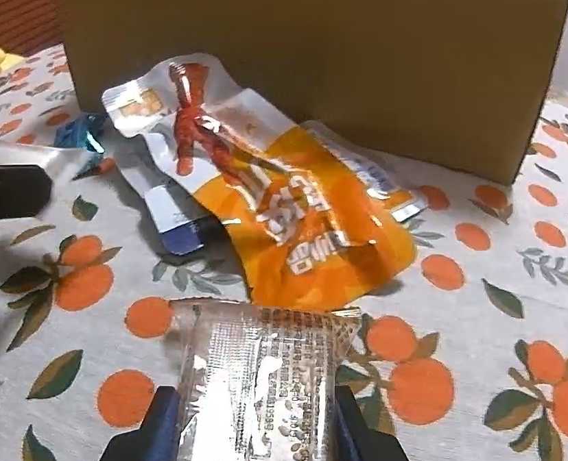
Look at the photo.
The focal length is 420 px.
**How far into the scene is the spot at column 190, row 68, counting from the camera? Round it. Tell me briefly.**
That's 0.22 meters.

**Are the camera and the spot at column 481, row 191 less than 0.14 meters apart? Return a boolean.**
False

**Range to the spot at column 482, row 291? Round it. Tell me briefly.**
Its depth is about 0.17 meters.

**Which one is farther, camera-wise: the spot at column 543, row 410 or the spot at column 146, row 263? Tell me briefly.**
Farther: the spot at column 146, row 263

